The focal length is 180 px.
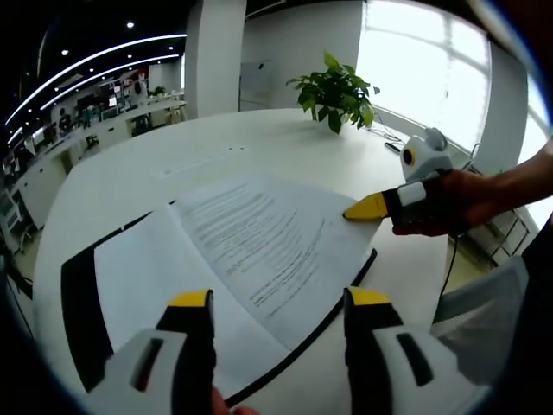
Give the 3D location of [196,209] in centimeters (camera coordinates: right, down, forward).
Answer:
(-13.7, 0.3, 28.2)

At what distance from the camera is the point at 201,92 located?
2.064 m

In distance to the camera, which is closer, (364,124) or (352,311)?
(352,311)

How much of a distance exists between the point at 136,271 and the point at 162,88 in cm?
577.4

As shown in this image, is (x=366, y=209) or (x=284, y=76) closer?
(x=366, y=209)

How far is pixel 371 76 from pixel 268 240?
8.242ft

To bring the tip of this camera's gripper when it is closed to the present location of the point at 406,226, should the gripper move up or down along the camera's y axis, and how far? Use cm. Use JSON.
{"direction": "up", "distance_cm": 3.4}

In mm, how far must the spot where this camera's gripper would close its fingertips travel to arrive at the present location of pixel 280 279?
91

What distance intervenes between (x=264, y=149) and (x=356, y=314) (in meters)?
0.517

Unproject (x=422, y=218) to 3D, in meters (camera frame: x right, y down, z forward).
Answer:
(0.175, 0.013, 0.170)

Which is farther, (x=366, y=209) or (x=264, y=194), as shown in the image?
(x=264, y=194)

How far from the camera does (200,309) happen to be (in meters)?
0.078

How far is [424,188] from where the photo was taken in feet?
0.504

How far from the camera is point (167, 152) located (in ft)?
1.600

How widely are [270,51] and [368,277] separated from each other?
11.132 ft

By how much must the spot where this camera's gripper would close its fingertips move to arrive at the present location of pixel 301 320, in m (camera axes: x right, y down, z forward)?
(0.020, 0.060, 0.050)

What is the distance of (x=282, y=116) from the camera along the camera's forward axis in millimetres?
984

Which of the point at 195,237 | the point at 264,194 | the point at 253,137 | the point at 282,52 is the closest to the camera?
the point at 195,237

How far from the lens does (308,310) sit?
0.174 metres

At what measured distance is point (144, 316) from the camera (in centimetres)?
14.1

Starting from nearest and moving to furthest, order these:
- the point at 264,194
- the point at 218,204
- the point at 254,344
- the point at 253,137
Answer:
the point at 254,344, the point at 218,204, the point at 264,194, the point at 253,137

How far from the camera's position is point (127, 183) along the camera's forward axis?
0.344 metres

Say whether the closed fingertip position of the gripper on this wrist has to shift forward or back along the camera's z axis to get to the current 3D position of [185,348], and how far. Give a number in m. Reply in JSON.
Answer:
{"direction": "back", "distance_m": 0.069}

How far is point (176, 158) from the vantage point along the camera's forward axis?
0.452 m

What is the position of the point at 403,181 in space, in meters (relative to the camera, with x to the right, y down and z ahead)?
(0.392, -0.085, 0.474)

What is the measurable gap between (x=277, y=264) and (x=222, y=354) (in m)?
0.127

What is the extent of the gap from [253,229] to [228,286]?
0.096m
